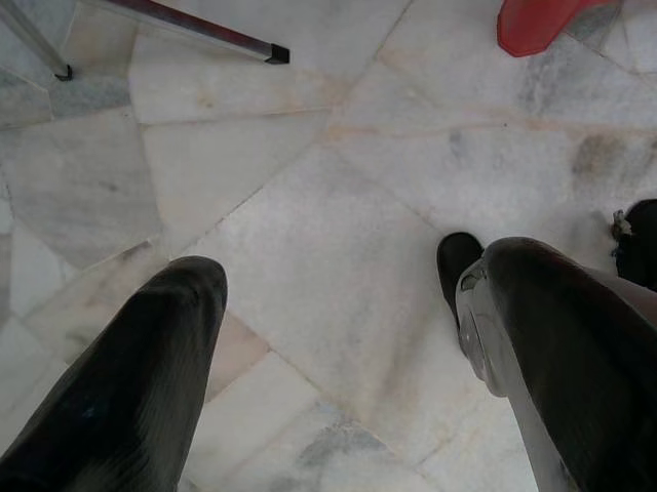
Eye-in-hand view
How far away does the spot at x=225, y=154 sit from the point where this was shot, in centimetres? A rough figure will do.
about 68 centimetres
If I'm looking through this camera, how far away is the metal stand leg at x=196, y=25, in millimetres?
about 534 millimetres
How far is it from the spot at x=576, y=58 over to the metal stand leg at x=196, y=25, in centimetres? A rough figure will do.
about 52 centimetres
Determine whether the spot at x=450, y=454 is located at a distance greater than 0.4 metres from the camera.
yes
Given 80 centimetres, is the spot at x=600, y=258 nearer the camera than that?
yes
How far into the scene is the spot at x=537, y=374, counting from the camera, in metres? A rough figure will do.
about 0.08 metres
